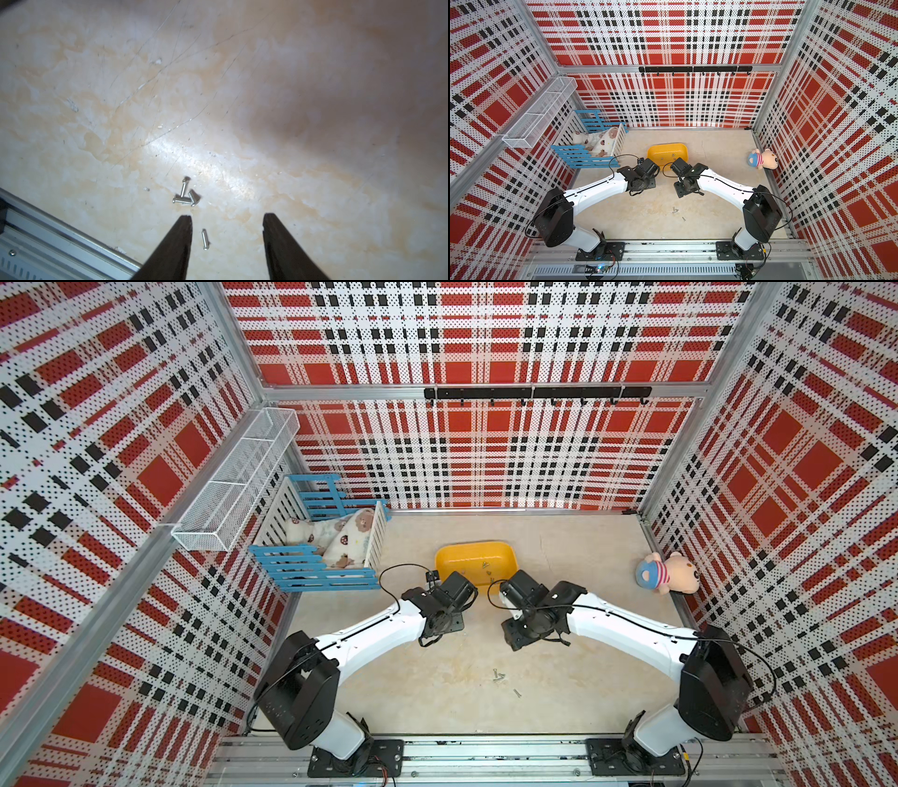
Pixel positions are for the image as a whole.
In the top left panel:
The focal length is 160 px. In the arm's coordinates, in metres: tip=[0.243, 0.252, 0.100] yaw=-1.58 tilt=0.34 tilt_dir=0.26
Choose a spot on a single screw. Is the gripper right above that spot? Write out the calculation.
Single screw: at (205, 240)
Going straight down, the gripper lands at: (233, 173)
Gap right in the picture ≈ -0.036 m
Gap up in the picture ≈ -0.086 m
Picture right, in the arm's axes = (cos(yaw), sin(yaw)) = (cos(-1.58), sin(-1.58)) = (-0.009, -1.000)
Picture up, in the arm's axes = (-sin(yaw), cos(yaw)) = (1.000, -0.009)
Move = gap right × picture right + gap up × picture up = -0.036 × (-0.009, -1.000) + (-0.086) × (1.000, -0.009) = (-0.086, 0.037) m
Target = tip + move = (0.243, 0.252) + (-0.086, 0.037) = (0.157, 0.289) m
Distance to move = √((-0.086)² + 0.037²) = 0.094 m
Lined up (within 0.02 m)? 0.094 ≥ 0.02, so no
